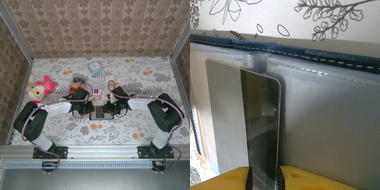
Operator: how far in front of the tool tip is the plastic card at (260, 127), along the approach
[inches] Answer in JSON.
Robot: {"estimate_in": 0.3}
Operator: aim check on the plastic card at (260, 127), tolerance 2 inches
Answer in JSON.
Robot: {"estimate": true}
